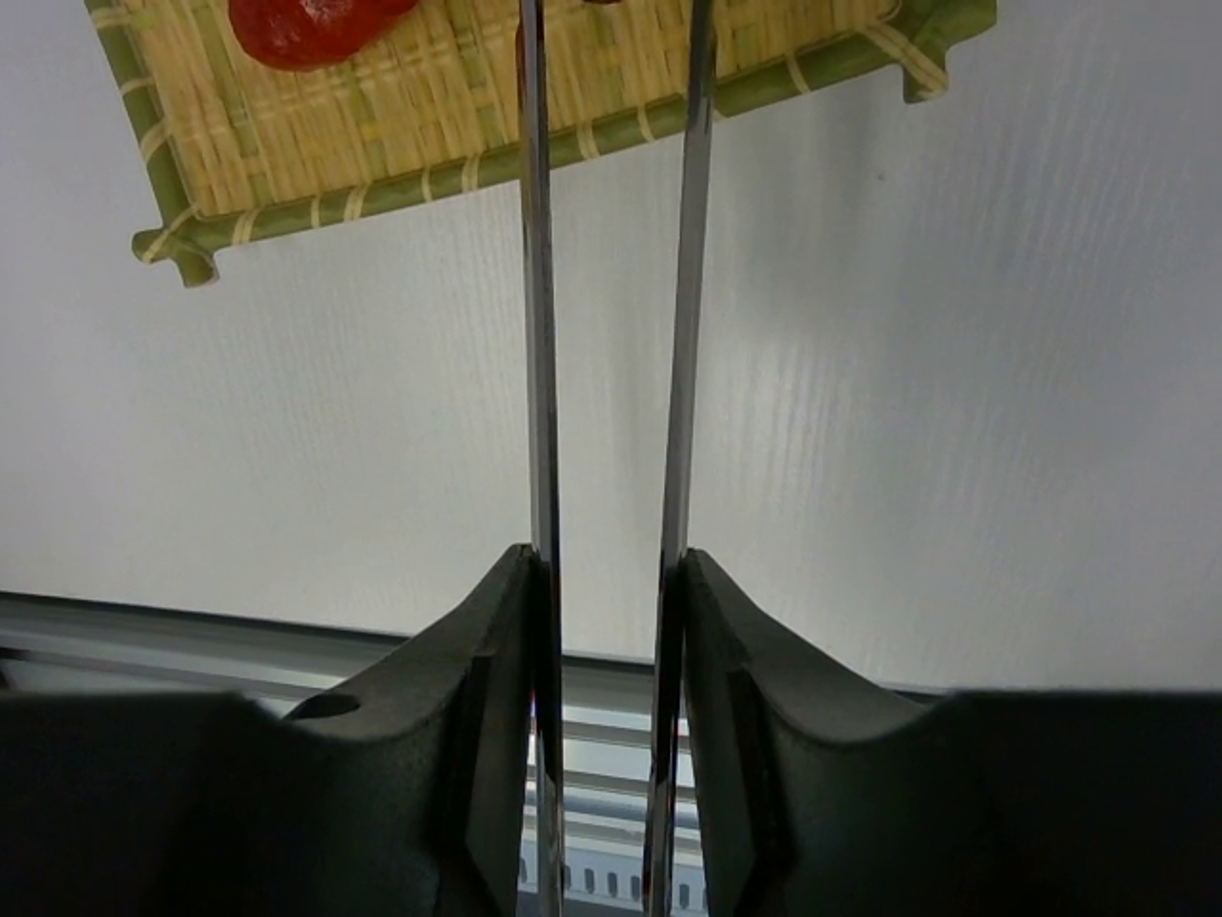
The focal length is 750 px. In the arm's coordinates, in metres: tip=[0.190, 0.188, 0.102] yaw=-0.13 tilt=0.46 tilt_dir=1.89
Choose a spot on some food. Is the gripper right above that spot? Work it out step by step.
Food: at (281, 33)
Spot straight below the gripper: (675, 403)
Error right in the picture ≈ -0.093 m
Error up in the picture ≈ 0.099 m
Picture right, in the arm's axes = (cos(yaw), sin(yaw)) = (cos(-0.13), sin(-0.13)) = (0.992, -0.130)
Picture up, in the arm's axes = (-sin(yaw), cos(yaw)) = (0.130, 0.992)
Move = error right × picture right + error up × picture up = -0.093 × (0.992, -0.130) + 0.099 × (0.130, 0.992) = (-0.079, 0.110) m
Goal = tip + move = (0.190, 0.188) + (-0.079, 0.110) = (0.111, 0.298) m
Distance to move = √((-0.079)² + 0.110²) = 0.135 m
Lined up (within 0.02 m)? 0.135 ≥ 0.02, so no
